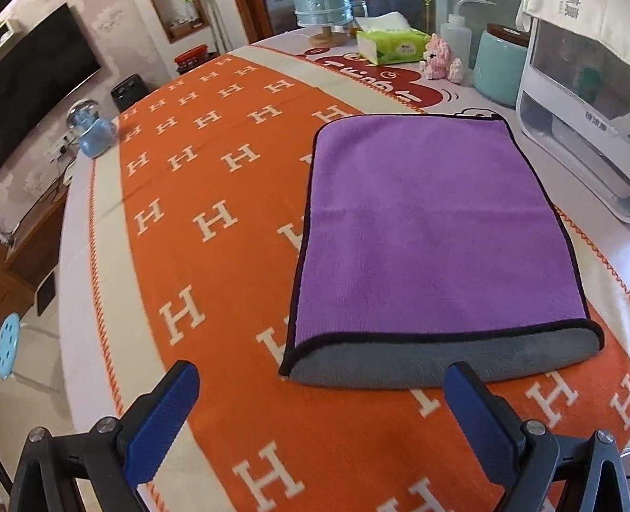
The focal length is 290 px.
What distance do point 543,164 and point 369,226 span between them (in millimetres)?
285

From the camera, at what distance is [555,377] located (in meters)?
0.171

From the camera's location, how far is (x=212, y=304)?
0.870 feet

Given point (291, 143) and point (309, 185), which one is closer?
point (309, 185)

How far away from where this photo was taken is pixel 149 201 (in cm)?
37.3

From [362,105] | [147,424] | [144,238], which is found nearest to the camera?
[147,424]

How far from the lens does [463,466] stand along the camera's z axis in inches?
6.10

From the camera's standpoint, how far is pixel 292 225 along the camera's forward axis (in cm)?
29.8

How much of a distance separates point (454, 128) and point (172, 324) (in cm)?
42.1

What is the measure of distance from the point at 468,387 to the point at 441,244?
0.610ft

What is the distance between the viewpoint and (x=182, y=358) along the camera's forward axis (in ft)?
0.789

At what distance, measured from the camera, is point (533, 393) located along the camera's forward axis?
0.559 feet

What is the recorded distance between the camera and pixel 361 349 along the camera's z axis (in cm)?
20.0

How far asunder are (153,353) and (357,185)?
0.899 feet

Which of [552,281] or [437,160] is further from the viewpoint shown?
[437,160]

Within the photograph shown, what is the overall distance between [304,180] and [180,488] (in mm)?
343

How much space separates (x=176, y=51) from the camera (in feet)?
4.586

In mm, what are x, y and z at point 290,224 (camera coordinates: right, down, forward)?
(-25, -33, 300)

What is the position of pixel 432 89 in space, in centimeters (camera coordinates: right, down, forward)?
(20.2, -29.5, 42.1)

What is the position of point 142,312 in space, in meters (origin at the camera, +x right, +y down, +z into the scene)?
(-0.188, 0.058, 0.275)

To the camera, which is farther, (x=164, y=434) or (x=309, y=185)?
(x=309, y=185)

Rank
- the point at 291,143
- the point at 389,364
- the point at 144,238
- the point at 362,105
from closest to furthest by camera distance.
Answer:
the point at 389,364
the point at 144,238
the point at 291,143
the point at 362,105

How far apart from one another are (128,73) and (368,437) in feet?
7.321
